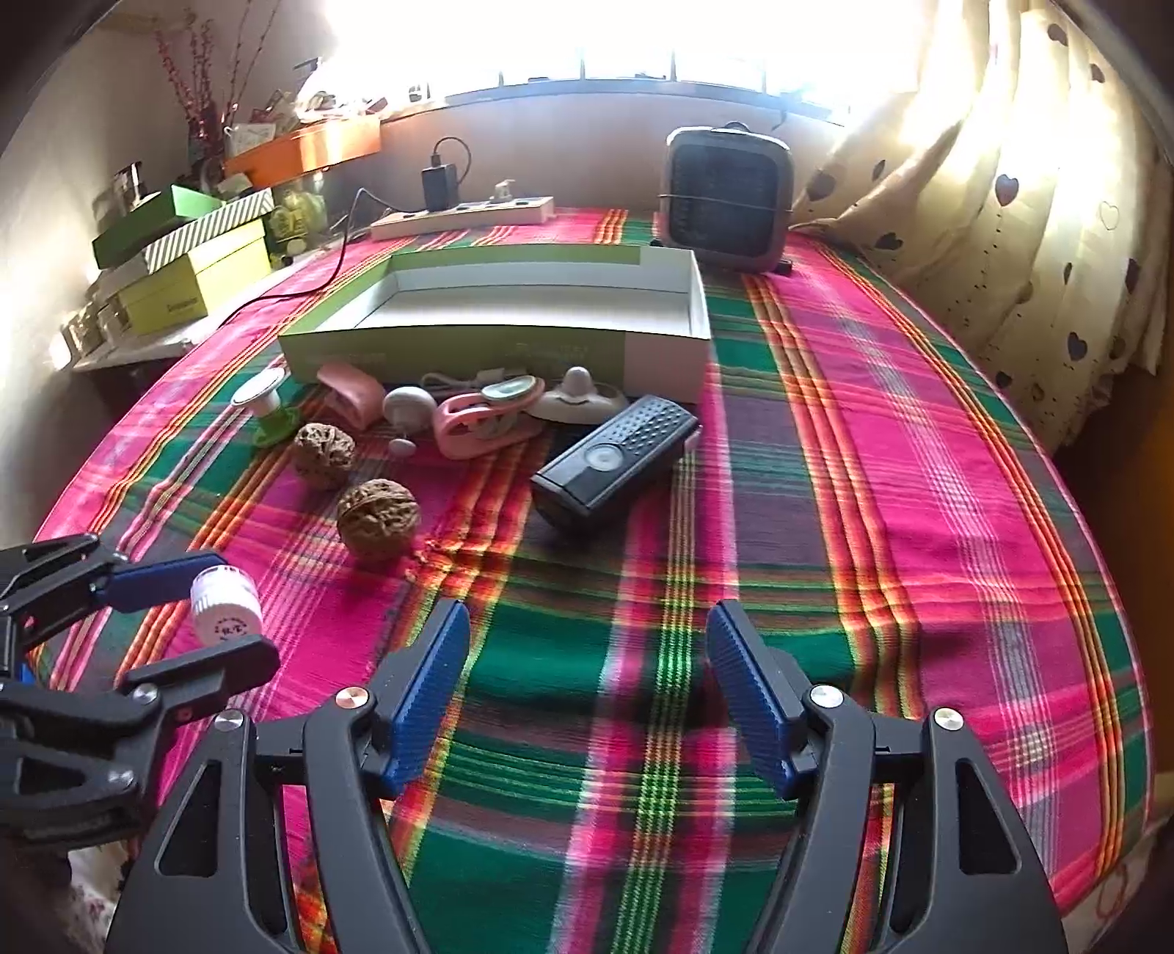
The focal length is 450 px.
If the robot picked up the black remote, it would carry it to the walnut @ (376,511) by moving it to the left in the frame.
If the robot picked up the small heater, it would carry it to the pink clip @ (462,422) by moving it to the left in the frame.
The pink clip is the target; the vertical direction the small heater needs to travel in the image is down.
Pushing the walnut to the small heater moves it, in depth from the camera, farther
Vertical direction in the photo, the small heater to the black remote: down.
